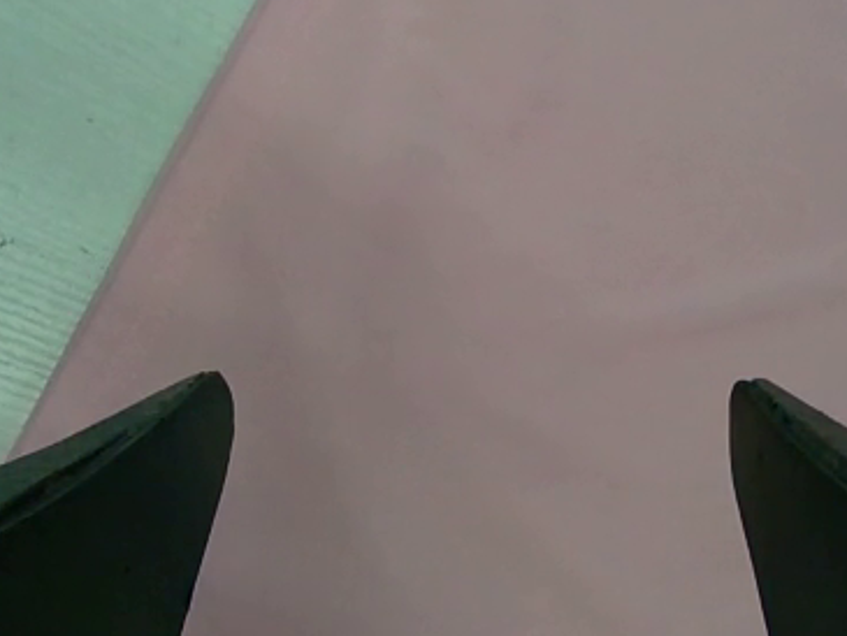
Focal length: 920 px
distance from fingertips to the pink cloth at (613, 110)? (Unit: inches)
=> From the fingertips, the distance to the pink cloth at (613, 110) comes to 9 in.
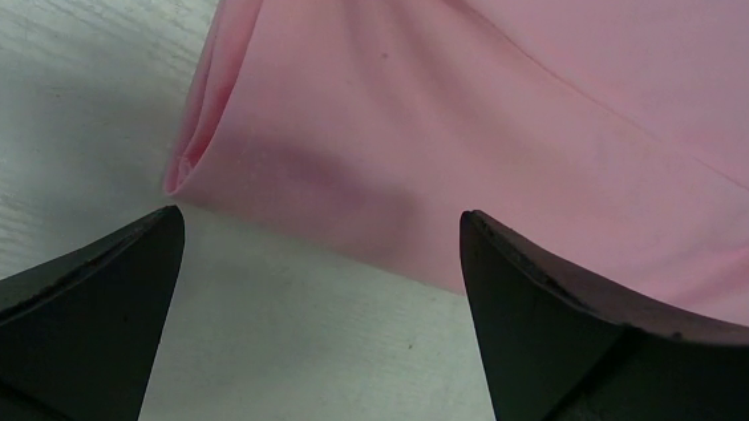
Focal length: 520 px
distance from fingertips to the pink cloth at (509, 25)? (Unit: inches)
=> From the fingertips, the distance to the pink cloth at (509, 25) comes to 4 in.
